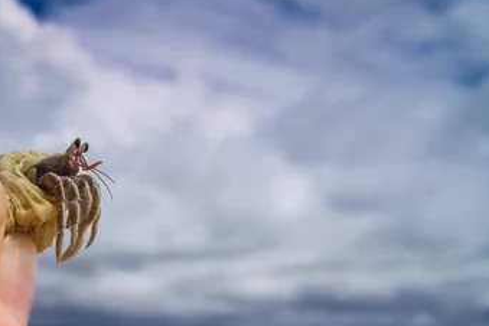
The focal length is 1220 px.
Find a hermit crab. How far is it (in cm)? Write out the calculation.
Pixel: (52, 196)
Endpoints: (13, 152), (91, 244)
Size in pixels = √((91 - 13)² + (244 - 152)²) = 121 px
Real size ≈ 1.8 cm
Depth = focal length · real size / size in pixels = 1220 · 1.8 / 121 = 18.1 cm
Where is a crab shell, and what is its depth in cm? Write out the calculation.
Pixel: (26, 199)
Endpoints: (9, 152), (45, 248)
Size in pixels = √((45 - 9)² + (248 - 152)²) = 103 px
Real size ≈ 1.5 cm
Depth = focal length · real size / size in pixels = 1220 · 1.5 / 103 = 17.8 cm
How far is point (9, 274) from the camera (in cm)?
16.2
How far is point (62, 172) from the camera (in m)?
0.188
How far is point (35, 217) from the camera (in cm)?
17.4
